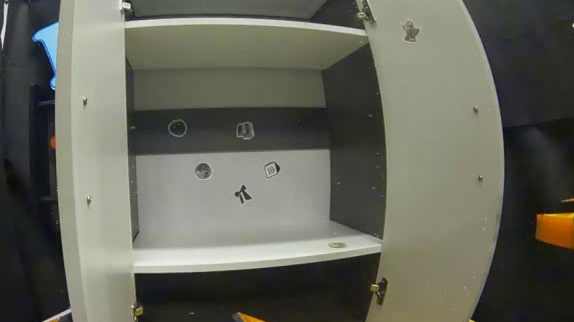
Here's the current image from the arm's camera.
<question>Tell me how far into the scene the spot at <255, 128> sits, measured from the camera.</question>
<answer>76.0 cm.</answer>
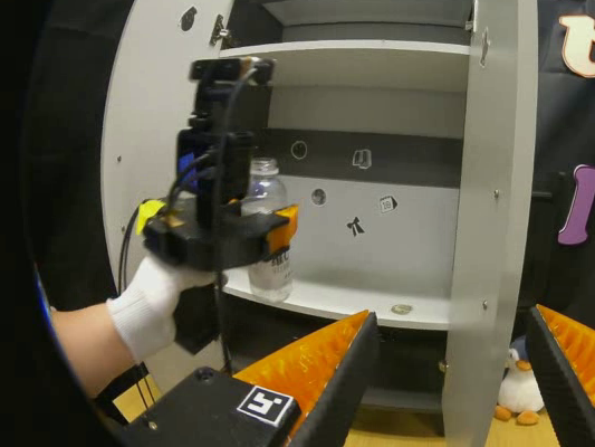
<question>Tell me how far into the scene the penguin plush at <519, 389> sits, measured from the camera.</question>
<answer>57.9 cm.</answer>
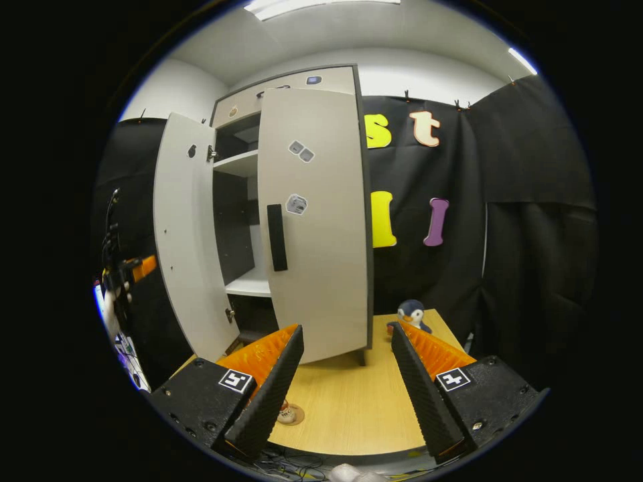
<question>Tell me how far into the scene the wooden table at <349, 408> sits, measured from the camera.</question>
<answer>43.1 cm.</answer>
